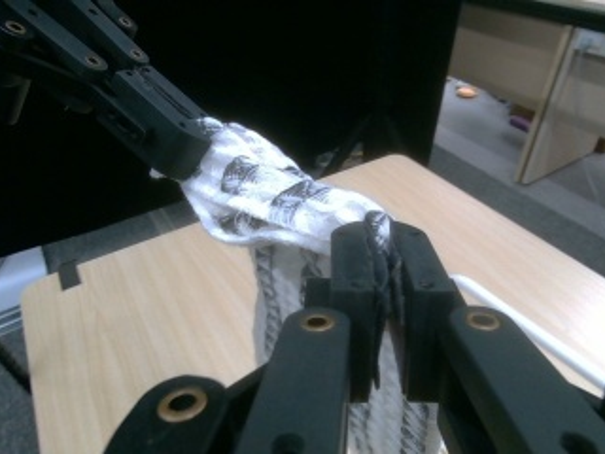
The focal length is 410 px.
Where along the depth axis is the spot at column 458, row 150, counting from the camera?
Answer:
1971 millimetres.
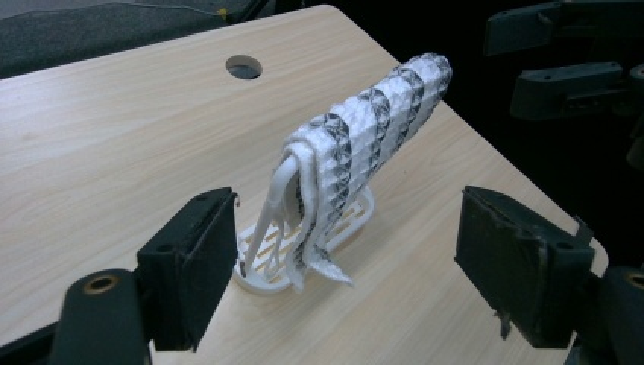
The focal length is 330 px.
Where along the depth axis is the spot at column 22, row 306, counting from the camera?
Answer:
248 millimetres.
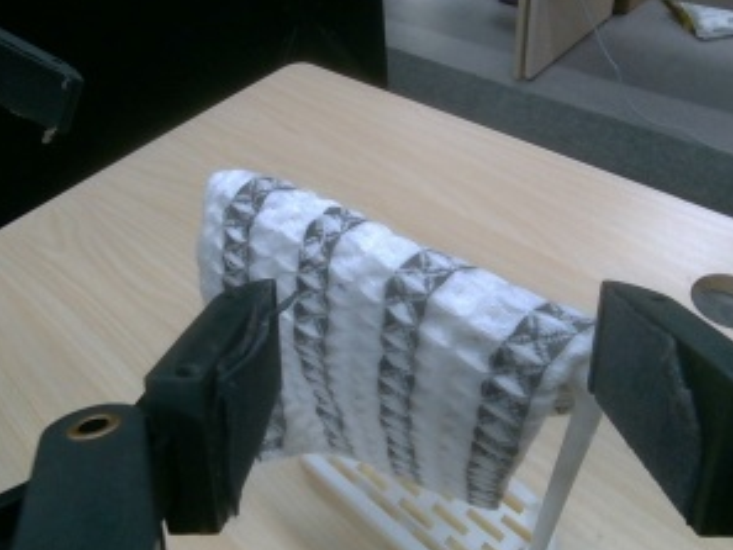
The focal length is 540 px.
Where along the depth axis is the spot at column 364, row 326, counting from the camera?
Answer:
165 millimetres.
